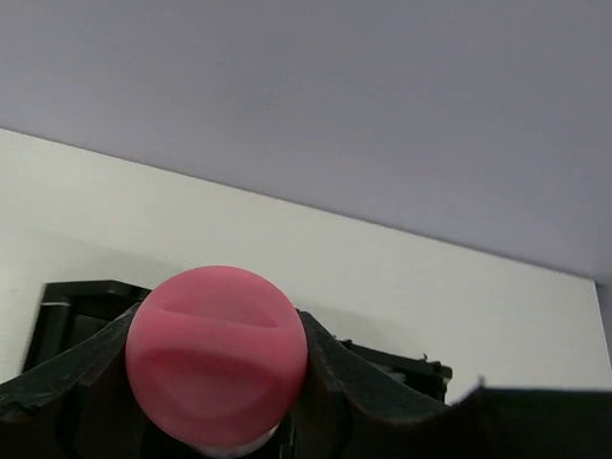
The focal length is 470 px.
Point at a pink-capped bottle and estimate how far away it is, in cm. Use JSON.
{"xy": [215, 347], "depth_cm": 10.2}
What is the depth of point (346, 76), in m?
0.287
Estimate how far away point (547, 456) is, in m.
0.031
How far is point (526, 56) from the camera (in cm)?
26.1
